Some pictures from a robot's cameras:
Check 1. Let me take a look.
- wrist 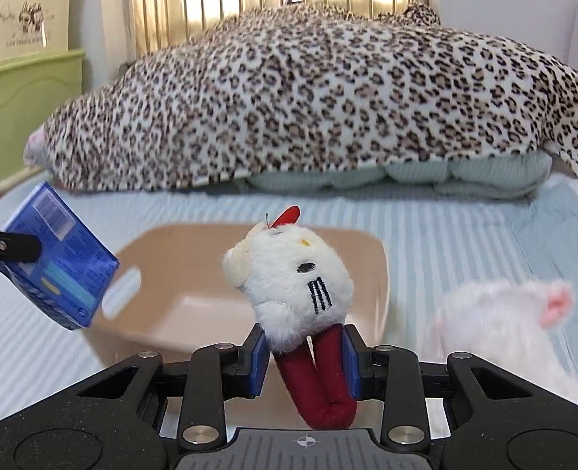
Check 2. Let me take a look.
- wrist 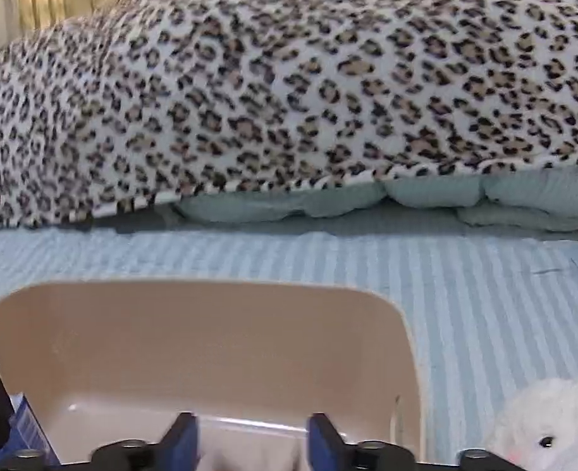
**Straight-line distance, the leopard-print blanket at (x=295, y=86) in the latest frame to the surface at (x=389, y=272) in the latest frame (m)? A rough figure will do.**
0.25 m.

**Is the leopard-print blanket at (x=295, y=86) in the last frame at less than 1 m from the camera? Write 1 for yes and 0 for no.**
1

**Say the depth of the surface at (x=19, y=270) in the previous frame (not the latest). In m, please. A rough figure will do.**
0.18 m.

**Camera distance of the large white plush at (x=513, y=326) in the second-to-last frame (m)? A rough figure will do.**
0.21 m.

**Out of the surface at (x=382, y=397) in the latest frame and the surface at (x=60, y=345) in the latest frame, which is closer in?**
The surface at (x=382, y=397) in the latest frame.

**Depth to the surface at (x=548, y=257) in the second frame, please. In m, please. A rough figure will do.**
0.54 m.

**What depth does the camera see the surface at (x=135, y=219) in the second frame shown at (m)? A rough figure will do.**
0.70 m.

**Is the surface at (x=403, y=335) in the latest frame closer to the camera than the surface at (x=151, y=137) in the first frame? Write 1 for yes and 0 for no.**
1

